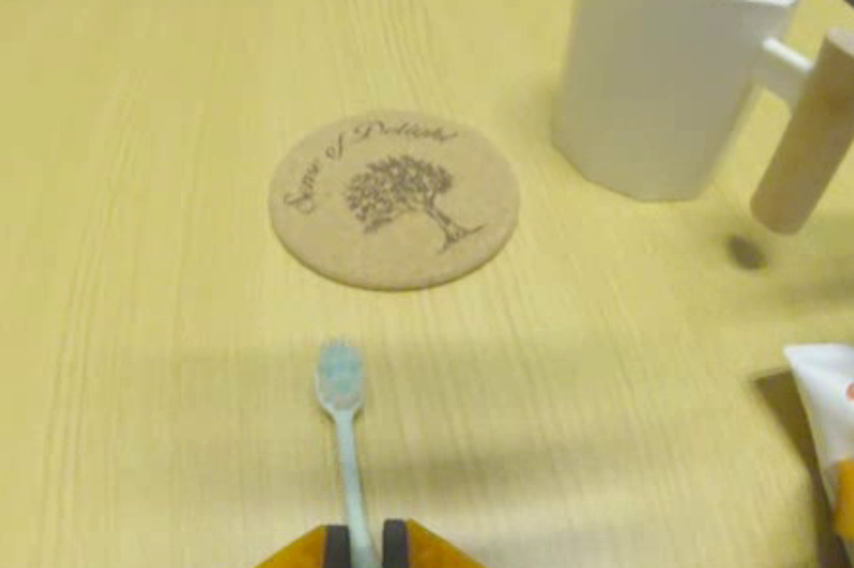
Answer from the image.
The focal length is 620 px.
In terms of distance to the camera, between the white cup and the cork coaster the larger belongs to the cork coaster.
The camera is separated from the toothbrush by 0.189 meters.
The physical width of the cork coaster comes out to 0.097 meters.
